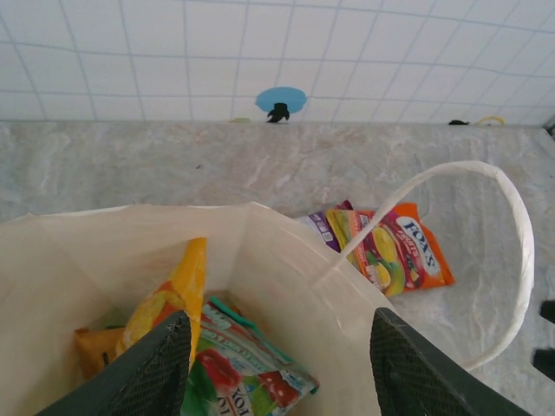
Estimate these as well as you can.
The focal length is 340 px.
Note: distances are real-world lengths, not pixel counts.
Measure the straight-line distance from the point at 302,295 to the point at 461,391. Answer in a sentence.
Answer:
They're about 18.2 centimeters apart.
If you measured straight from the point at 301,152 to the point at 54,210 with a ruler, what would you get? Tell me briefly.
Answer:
Around 37.2 centimeters, point to point.
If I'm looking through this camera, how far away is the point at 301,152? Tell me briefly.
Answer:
Roughly 57.2 centimeters.
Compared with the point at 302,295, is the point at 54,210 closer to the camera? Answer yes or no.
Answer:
no
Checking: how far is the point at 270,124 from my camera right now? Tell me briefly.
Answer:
Somewhere near 59.5 centimeters.
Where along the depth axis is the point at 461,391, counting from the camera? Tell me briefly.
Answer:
Around 5.5 centimeters.
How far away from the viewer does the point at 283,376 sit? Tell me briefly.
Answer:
About 25.6 centimeters from the camera.
